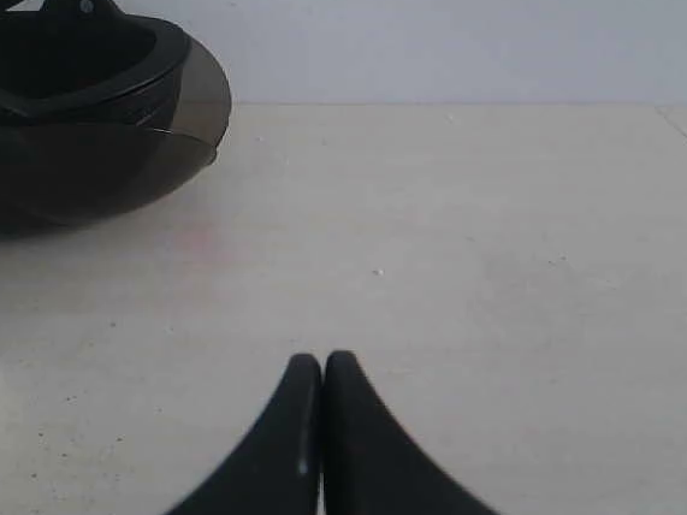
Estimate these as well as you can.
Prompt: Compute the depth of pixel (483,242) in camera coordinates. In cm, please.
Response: About 45.9 cm from the camera.

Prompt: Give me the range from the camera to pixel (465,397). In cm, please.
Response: Its depth is about 33.9 cm.

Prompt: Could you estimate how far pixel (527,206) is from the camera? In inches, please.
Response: Approximately 19.8 in.

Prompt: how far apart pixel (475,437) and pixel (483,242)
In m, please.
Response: Around 0.180 m, point to point.

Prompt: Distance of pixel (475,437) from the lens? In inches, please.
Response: Roughly 12.6 in from the viewpoint.

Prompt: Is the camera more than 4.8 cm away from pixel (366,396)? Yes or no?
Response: yes

